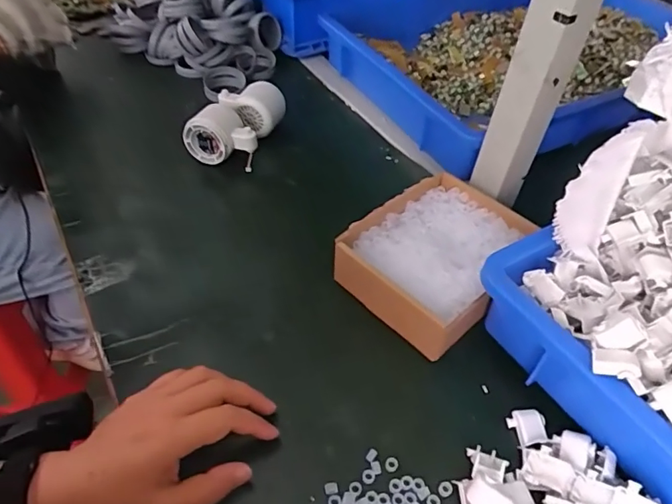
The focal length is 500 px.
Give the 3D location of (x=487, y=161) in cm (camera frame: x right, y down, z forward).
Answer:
(15.7, -9.4, 51.8)

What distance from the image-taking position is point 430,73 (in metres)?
0.744

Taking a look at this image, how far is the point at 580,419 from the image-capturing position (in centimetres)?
38.8

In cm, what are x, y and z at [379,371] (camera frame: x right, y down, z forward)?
(3.7, 10.2, 42.8)

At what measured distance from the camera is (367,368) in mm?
430

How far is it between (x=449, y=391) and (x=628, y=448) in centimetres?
13.3

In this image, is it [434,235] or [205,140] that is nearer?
[434,235]

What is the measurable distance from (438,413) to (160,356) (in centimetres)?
23.5

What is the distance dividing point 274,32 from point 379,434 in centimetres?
61.8

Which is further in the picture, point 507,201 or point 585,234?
point 507,201

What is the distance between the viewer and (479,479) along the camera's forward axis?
13.87 inches

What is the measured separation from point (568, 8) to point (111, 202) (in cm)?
48.5

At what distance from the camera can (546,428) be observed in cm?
39.4

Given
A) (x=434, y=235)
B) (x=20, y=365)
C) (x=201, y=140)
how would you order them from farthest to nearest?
(x=20, y=365), (x=201, y=140), (x=434, y=235)

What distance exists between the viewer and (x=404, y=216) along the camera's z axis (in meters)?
0.509

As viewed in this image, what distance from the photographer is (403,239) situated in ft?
1.620

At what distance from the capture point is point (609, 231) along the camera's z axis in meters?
0.409

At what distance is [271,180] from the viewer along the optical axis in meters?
0.620

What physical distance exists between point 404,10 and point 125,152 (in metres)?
0.518

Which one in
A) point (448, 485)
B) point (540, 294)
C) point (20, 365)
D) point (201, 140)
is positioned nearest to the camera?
point (448, 485)

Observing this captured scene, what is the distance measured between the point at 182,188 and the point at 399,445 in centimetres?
38.1

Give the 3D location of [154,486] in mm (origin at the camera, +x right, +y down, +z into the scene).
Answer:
(-116, 150, 320)

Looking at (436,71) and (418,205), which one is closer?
(418,205)
